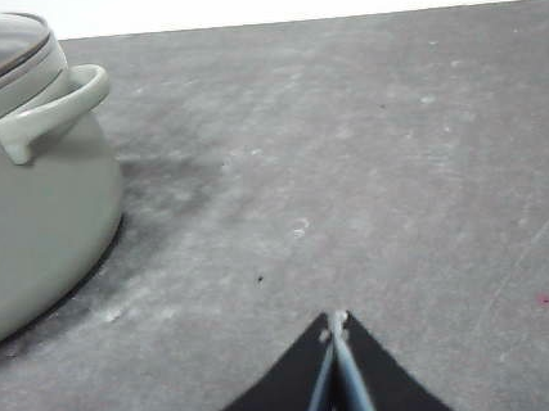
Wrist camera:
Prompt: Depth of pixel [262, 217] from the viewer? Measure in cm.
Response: around 40.2 cm

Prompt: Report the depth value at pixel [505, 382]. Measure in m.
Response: around 0.246 m

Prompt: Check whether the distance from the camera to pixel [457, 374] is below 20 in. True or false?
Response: true

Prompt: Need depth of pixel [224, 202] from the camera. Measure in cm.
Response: around 42.9 cm

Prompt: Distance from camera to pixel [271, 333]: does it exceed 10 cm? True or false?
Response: true

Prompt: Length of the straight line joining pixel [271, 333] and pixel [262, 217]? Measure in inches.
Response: around 4.4 in

